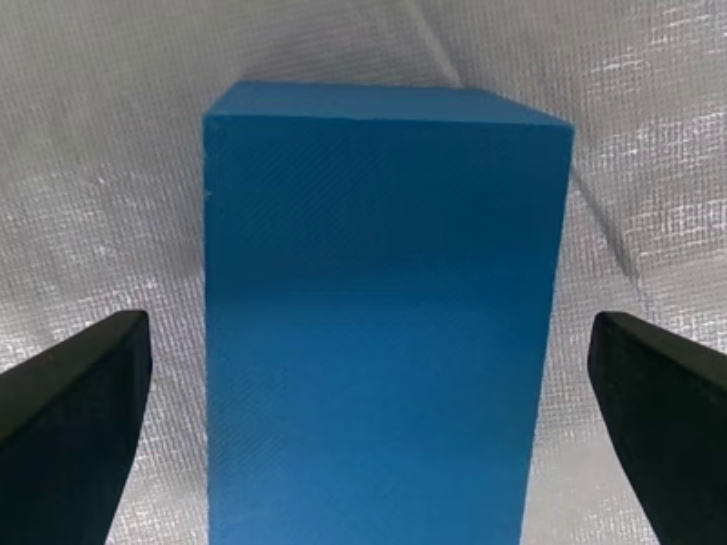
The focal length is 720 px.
As for the spot at x=44, y=511 and the spot at x=22, y=13, the farther away is the spot at x=22, y=13.
Of the spot at x=686, y=57 and the spot at x=677, y=384, the more distant from the viewpoint is the spot at x=686, y=57.
The distance between the camera and the spot at x=159, y=237 comes out to 114 mm.
As far as I can tell, the spot at x=460, y=293 is 81 mm from the camera.
The spot at x=22, y=13 and the spot at x=159, y=237 are 40 mm apart.
The estimated depth of the spot at x=626, y=369 from the camera is 100 mm.
Taking depth into account, the spot at x=460, y=293 and the spot at x=686, y=57 are 60 mm apart.
A straight line from the spot at x=626, y=369 to the spot at x=44, y=511 would be 74 mm long.
